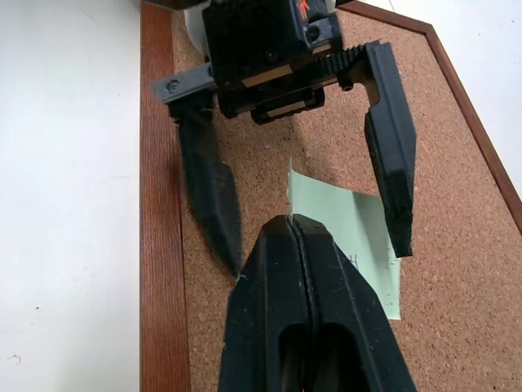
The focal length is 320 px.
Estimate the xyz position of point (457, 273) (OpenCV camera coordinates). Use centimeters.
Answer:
(12.7, 4.9, 20.3)

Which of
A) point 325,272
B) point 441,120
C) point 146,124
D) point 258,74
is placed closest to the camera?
point 325,272

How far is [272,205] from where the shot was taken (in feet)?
0.565

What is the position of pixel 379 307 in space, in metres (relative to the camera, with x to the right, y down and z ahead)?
(0.024, 0.022, 0.063)

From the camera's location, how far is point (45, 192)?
0.145 metres

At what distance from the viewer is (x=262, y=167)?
180 millimetres

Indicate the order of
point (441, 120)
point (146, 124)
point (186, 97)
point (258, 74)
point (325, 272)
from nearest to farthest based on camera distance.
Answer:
point (325, 272)
point (258, 74)
point (186, 97)
point (146, 124)
point (441, 120)

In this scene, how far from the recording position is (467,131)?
11.06 inches

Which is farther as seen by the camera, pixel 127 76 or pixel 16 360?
pixel 127 76

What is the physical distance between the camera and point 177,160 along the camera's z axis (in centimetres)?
16.1

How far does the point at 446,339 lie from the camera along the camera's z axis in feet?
0.584

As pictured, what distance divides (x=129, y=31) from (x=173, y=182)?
111 millimetres

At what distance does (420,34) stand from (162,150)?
31.0 centimetres

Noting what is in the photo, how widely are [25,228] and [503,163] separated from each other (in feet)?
1.208

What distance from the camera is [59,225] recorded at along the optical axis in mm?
141

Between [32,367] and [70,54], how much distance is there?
0.155 metres

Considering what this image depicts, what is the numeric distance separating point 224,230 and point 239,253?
0.044ft

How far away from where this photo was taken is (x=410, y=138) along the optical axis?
0.122 meters

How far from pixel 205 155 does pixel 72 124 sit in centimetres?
7.5

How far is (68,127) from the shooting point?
160mm

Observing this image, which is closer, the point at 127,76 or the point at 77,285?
the point at 77,285

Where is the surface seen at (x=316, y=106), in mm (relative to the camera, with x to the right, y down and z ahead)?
(30, -44, 158)

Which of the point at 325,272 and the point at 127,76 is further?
the point at 127,76
